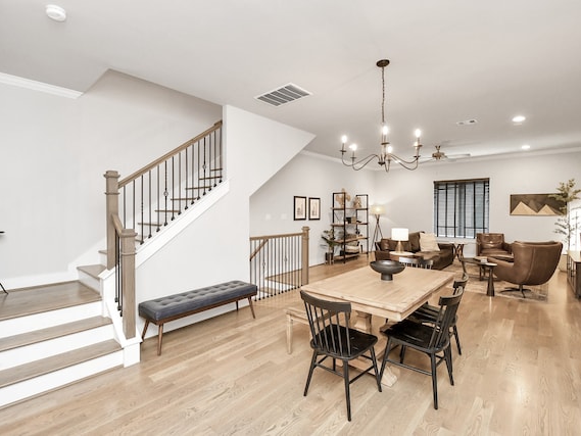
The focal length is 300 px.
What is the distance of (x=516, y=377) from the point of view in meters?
2.72

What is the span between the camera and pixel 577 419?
2174 millimetres

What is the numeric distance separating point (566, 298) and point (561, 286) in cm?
109

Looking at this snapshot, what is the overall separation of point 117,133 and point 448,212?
29.7ft

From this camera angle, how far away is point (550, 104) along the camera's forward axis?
14.4 ft

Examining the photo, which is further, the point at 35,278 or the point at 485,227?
the point at 485,227

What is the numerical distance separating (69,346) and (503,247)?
915cm

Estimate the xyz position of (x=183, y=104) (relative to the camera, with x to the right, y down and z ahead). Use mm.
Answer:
(-1829, -1936, 5199)

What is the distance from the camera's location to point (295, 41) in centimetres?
278

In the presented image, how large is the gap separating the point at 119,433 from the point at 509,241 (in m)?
9.55

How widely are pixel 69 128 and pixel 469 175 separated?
9.67m

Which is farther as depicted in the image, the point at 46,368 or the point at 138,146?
the point at 138,146

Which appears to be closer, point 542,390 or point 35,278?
point 542,390

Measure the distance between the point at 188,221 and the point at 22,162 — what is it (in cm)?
206

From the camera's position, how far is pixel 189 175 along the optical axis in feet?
17.6

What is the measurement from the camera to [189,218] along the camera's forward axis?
402 centimetres

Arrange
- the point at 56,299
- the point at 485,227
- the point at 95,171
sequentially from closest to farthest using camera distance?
the point at 56,299, the point at 95,171, the point at 485,227

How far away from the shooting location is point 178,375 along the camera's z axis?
283 cm

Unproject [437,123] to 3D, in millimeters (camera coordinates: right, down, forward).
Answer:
(2597, -1677, 5337)

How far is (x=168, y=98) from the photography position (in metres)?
5.00

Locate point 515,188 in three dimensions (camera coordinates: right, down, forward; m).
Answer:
(6.17, -0.82, 8.29)

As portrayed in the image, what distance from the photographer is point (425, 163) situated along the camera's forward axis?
31.6 feet

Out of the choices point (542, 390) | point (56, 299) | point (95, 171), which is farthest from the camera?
point (95, 171)
